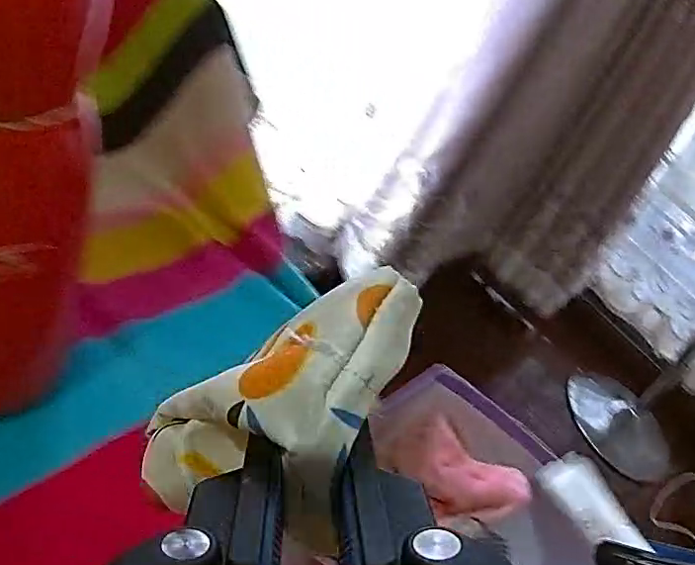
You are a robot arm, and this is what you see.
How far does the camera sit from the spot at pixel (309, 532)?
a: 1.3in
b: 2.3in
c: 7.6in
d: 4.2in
d
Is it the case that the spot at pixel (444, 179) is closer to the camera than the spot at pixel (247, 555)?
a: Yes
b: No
b
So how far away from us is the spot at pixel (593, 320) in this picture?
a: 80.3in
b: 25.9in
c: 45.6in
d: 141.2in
a
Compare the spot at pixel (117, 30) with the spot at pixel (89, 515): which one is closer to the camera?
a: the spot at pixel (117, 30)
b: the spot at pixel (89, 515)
b
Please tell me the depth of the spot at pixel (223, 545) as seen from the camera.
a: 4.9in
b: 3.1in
b
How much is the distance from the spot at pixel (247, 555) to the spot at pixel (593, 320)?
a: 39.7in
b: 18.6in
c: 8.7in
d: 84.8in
d
